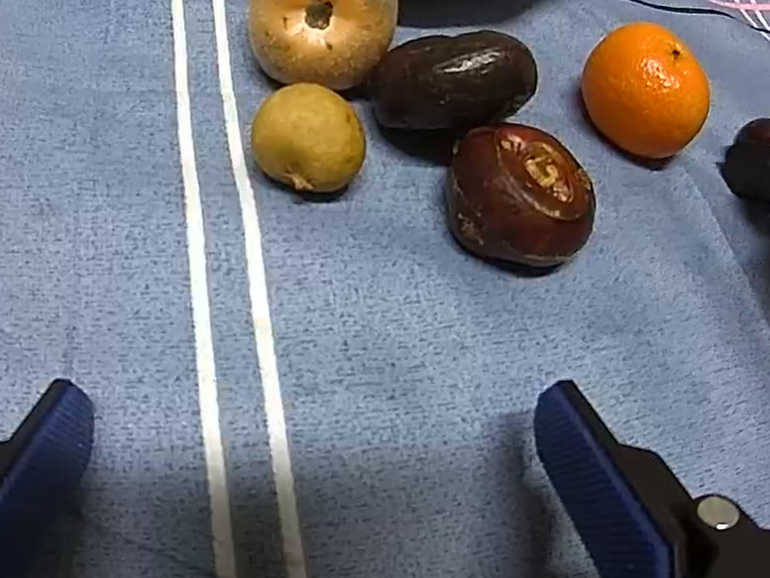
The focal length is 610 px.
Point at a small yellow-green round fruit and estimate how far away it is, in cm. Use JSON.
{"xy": [307, 136], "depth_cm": 14.4}
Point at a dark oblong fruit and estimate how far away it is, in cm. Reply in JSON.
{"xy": [478, 78], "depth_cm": 14.8}
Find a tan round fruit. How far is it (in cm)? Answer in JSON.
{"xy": [323, 2], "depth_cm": 16.2}
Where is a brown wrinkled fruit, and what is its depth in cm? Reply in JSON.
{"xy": [521, 203], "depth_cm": 13.9}
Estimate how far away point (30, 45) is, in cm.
17.6
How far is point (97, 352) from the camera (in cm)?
12.3
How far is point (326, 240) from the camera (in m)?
0.148
